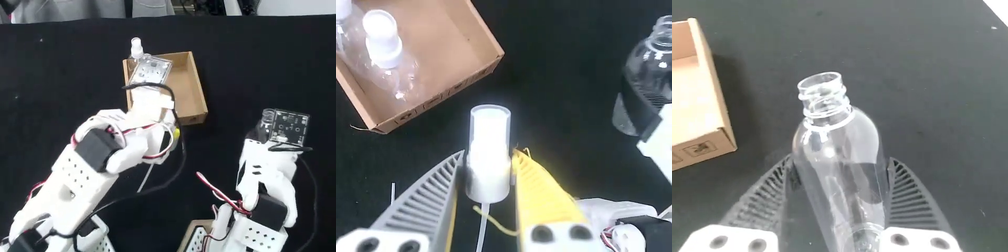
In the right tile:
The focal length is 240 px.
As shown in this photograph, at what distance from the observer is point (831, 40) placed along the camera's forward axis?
1.082ft

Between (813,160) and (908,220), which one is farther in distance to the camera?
(813,160)

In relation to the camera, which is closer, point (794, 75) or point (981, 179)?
point (981, 179)

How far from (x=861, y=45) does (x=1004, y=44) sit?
0.679ft

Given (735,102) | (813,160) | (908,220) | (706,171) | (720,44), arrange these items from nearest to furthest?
(908,220), (813,160), (706,171), (735,102), (720,44)

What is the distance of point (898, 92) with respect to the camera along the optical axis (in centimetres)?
29.4

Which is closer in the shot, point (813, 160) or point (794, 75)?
point (813, 160)

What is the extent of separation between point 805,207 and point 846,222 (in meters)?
0.119

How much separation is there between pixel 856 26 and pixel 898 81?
0.354ft

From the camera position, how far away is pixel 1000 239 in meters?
0.223

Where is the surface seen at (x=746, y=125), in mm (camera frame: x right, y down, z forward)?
(-100, 3, 263)

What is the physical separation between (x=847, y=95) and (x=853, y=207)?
0.622 ft

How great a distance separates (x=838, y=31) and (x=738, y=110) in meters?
0.176

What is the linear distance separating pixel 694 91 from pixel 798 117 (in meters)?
0.126

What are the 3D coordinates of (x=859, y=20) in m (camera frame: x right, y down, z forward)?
(0.032, -0.151, 0.351)

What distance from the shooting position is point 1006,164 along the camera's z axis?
258mm

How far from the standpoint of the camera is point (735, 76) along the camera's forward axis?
293 millimetres

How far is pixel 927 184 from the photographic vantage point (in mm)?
243

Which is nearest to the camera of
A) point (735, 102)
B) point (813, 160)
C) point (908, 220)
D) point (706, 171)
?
point (908, 220)

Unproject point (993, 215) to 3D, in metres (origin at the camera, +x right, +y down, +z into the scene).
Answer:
(0.153, 0.091, 0.233)

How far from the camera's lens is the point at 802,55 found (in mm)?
315

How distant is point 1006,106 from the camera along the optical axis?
292mm

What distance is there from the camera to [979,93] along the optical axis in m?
0.298
